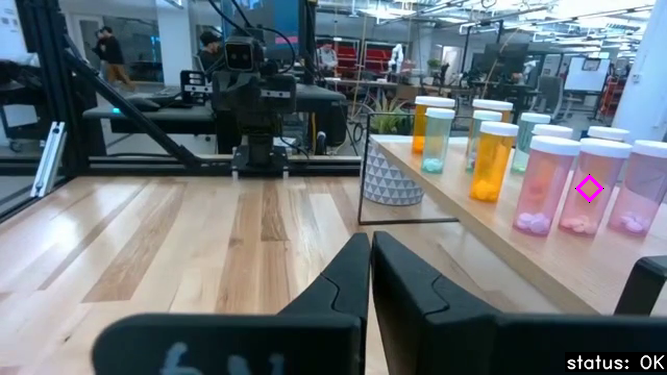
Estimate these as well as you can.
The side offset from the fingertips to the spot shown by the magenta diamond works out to 149 millimeters to the right.
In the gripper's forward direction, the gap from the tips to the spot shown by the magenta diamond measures 105 millimeters.
